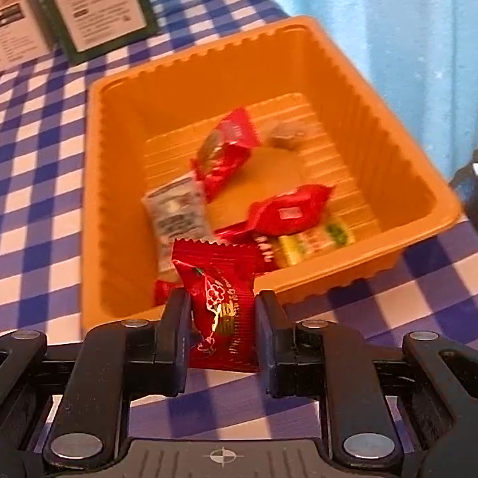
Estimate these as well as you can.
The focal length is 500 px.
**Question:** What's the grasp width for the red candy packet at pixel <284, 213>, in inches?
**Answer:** Around 1.1 in

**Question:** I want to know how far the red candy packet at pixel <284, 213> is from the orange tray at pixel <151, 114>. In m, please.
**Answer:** Around 0.184 m

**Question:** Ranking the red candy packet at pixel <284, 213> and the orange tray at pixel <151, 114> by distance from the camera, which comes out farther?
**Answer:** The orange tray

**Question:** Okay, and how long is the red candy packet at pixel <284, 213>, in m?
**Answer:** Around 0.056 m

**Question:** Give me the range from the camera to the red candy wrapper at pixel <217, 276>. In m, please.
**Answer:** Around 0.143 m

